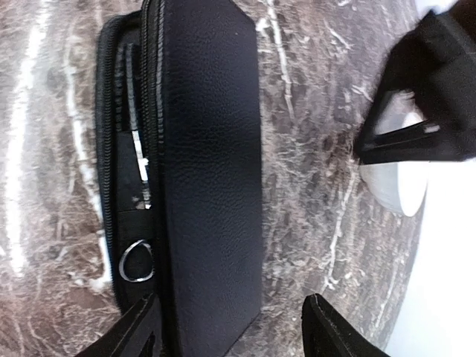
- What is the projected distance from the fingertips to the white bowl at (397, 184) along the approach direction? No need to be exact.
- 13 centimeters
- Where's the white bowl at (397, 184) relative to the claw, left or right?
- right
